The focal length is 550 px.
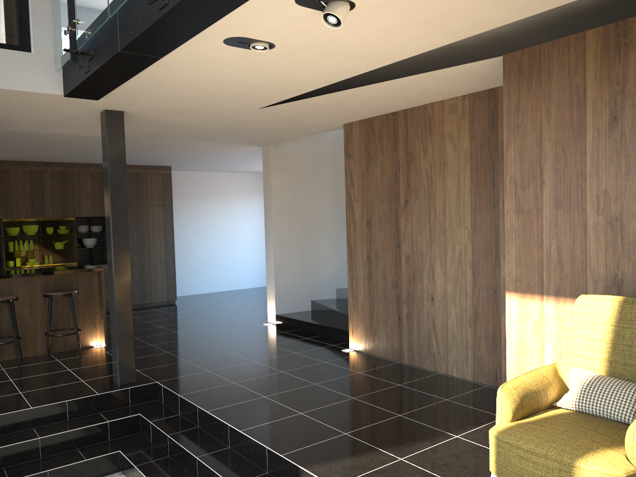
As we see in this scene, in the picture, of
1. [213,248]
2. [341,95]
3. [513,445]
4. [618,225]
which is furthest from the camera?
[213,248]

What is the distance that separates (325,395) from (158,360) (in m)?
2.39

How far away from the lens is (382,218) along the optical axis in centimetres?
607

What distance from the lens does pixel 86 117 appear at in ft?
18.6

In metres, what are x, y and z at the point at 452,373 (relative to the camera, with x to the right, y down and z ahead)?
(1.32, 1.25, 5.41)

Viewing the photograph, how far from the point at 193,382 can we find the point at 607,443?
3902 mm

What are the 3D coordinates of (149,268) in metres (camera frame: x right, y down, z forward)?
(-3.23, 0.43, 10.56)

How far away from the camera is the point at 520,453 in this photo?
2617 mm

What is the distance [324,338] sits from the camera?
7.30m

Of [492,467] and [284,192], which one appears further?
[284,192]

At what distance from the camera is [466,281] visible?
5205 millimetres

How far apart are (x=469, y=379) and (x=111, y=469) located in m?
3.32

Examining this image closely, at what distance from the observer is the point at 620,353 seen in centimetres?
301

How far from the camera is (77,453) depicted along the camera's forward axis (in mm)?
4708

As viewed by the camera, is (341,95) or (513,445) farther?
(341,95)

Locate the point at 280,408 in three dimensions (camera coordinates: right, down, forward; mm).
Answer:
(-316, 1367, 4636)

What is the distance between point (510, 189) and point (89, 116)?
4.17m

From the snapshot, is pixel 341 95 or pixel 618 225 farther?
pixel 341 95

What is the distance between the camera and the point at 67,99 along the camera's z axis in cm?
481

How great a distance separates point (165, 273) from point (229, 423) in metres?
6.89

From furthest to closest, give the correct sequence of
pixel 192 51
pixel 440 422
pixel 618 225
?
pixel 440 422 > pixel 192 51 > pixel 618 225

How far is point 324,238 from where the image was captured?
862 centimetres

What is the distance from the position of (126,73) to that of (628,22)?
3.29 m
